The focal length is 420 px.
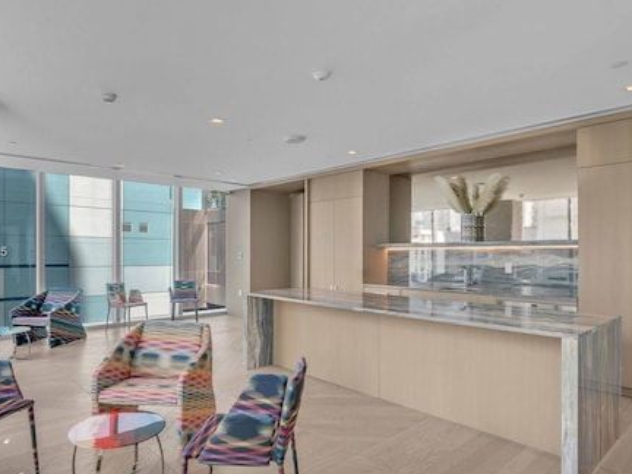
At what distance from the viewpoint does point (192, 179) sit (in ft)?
24.6

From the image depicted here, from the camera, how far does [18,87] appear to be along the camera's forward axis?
3219 millimetres

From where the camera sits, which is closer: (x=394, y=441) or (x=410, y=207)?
(x=394, y=441)

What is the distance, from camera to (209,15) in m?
2.32

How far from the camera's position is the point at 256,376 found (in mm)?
2532

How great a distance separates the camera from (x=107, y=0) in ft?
7.03

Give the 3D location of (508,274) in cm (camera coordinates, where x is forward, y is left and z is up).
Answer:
(537, -238, -48)

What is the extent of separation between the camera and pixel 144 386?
9.35 ft

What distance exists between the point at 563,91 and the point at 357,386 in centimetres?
315

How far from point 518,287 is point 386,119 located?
270cm

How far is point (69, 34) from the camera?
2.47 metres

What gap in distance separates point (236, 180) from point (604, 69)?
5.74 m

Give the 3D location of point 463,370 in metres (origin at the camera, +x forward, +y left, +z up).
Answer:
(3.41, -1.17, -1.08)

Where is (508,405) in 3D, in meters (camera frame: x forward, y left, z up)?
(3.16, -1.42, -1.26)

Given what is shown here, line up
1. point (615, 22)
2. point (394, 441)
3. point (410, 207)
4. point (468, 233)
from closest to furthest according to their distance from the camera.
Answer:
1. point (615, 22)
2. point (394, 441)
3. point (468, 233)
4. point (410, 207)

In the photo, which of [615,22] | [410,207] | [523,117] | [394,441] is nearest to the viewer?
[615,22]

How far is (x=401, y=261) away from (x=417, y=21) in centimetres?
447

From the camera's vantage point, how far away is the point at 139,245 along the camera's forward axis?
810cm

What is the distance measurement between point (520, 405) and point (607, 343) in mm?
727

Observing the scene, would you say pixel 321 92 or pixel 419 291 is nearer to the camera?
pixel 321 92

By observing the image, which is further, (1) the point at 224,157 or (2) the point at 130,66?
(1) the point at 224,157

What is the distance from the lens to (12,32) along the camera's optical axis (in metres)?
2.43

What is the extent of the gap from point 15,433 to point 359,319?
120 inches
